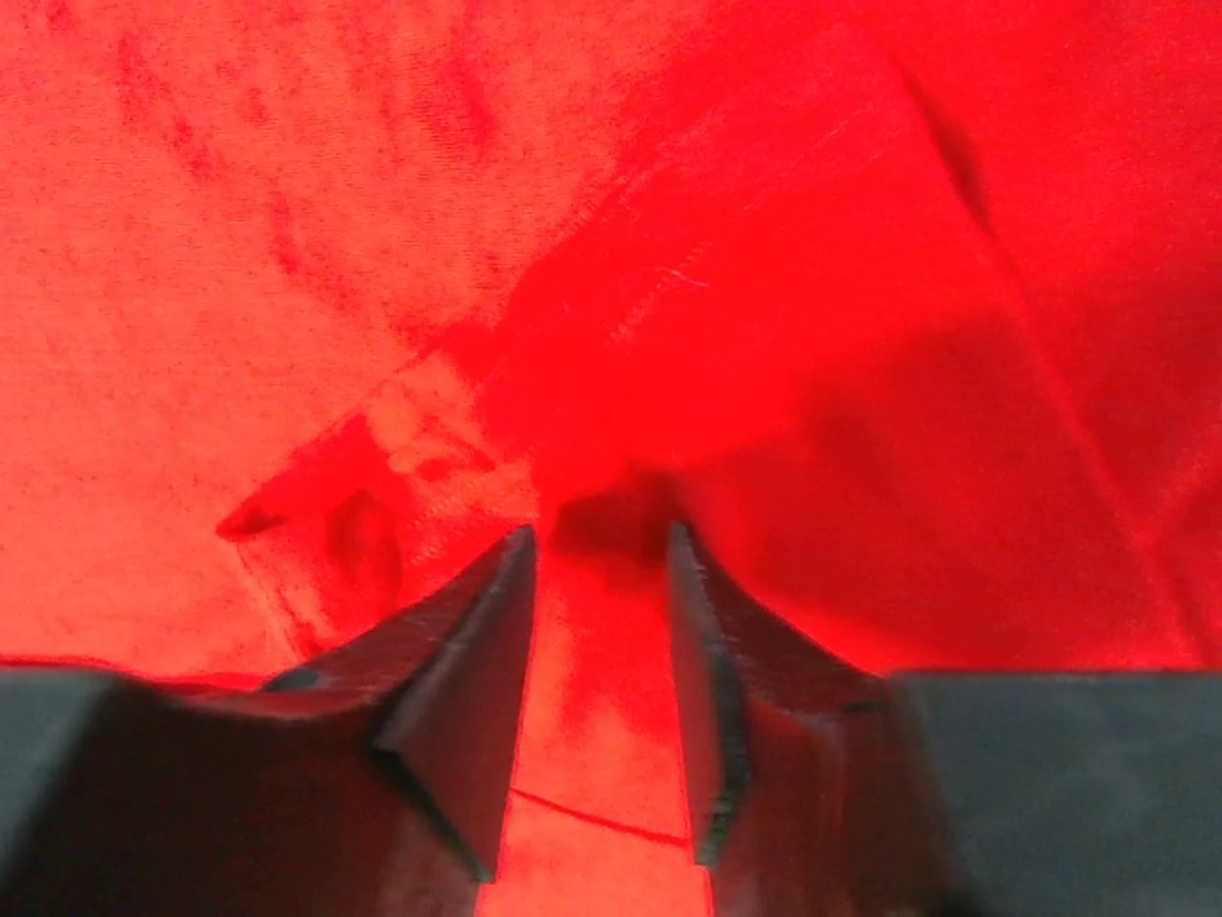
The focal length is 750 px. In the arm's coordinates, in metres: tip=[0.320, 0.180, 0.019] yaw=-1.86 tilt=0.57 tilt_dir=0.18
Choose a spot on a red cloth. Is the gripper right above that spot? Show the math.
Red cloth: pixel (846, 285)
Where the gripper would land: (602, 543)
Offset right in the image ≈ 0.042 m
Offset up in the image ≈ 0.052 m
Image right, in the arm's axes = (cos(yaw), sin(yaw)) = (cos(-1.86), sin(-1.86)) = (-0.285, -0.958)
Image up, in the arm's axes = (-sin(yaw), cos(yaw)) = (0.958, -0.285)
Move = offset right × image right + offset up × image up = 0.042 × (-0.285, -0.958) + 0.052 × (0.958, -0.285) = (0.038, -0.055) m
New position = tip + move = (0.320, 0.180) + (0.038, -0.055) = (0.358, 0.125) m
Length of the move = √(0.038² + (-0.055)²) = 0.067 m
Lined up (within 0.02 m)? 0.067 ≥ 0.02, so no
